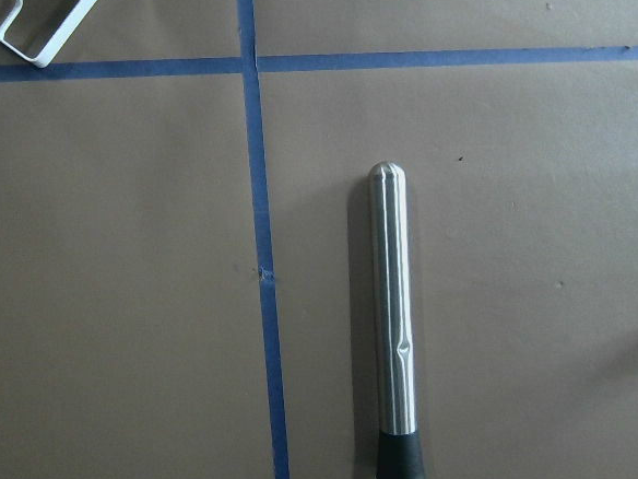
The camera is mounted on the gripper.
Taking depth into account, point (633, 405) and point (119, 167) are 0.40m apart.
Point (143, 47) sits 0.31m from the camera.
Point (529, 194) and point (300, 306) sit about 0.18m from each other.
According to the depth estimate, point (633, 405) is 0.38m from the camera.
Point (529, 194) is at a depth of 0.35m.
